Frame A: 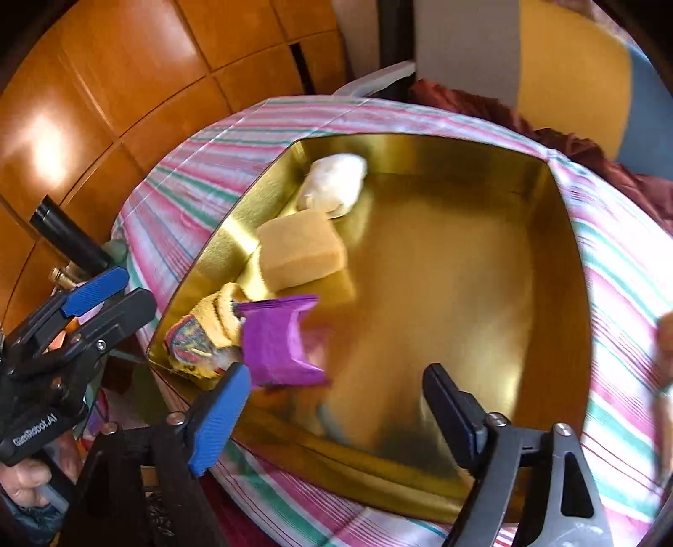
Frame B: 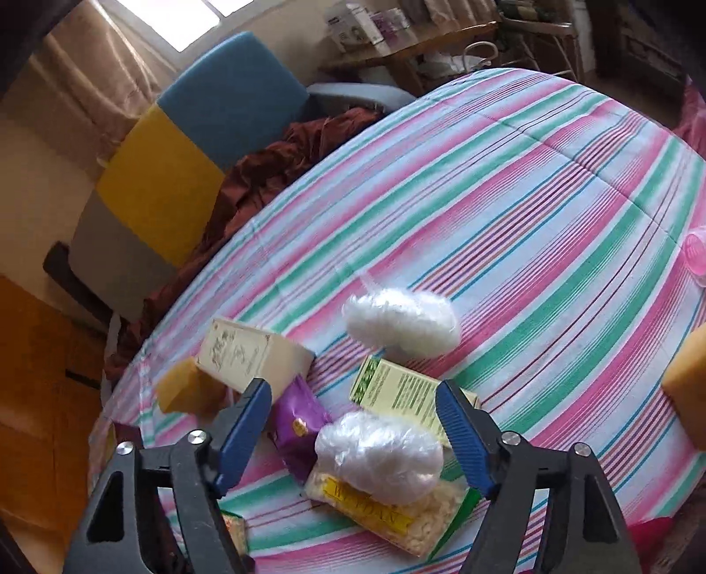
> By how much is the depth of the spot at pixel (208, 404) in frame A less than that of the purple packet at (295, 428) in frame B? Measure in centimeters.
8
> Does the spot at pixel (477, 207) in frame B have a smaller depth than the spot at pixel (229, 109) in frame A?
Yes.
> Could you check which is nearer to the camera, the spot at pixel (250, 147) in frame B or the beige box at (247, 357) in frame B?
beige box at (247, 357) in frame B
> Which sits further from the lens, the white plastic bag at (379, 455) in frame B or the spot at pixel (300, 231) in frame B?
spot at pixel (300, 231) in frame B
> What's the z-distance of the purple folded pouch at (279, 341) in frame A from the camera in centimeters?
14
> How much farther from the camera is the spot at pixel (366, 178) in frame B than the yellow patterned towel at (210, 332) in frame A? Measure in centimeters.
14
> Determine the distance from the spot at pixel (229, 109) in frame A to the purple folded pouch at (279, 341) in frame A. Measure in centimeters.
95
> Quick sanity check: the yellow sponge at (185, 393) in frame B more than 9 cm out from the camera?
Yes.
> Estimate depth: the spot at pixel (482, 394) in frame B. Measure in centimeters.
15
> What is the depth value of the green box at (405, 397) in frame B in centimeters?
14
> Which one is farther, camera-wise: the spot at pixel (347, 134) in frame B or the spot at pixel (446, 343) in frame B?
spot at pixel (347, 134) in frame B
